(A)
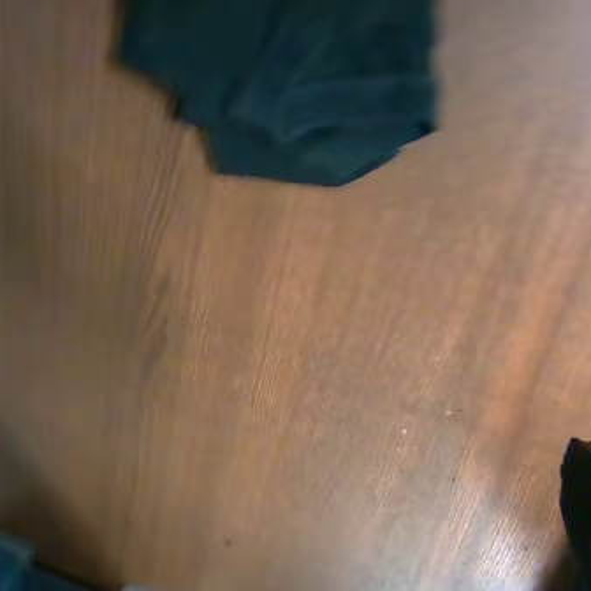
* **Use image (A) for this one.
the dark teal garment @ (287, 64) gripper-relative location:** right by 0.8 inches; up by 1.9 inches; forward by 9.3 inches
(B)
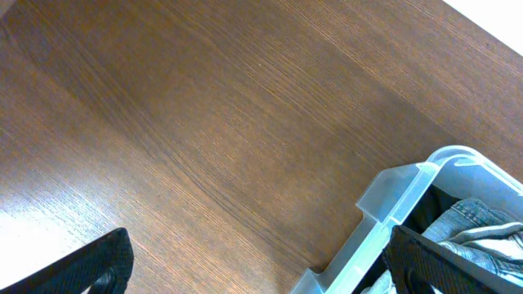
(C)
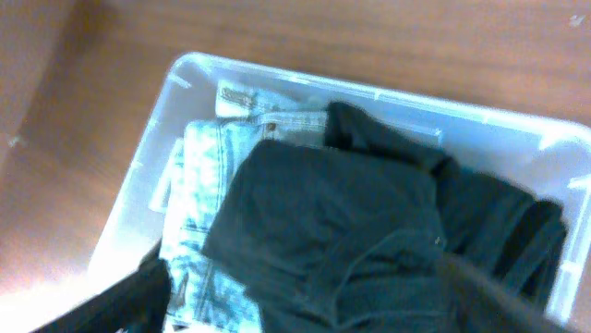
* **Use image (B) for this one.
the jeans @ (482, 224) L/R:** right
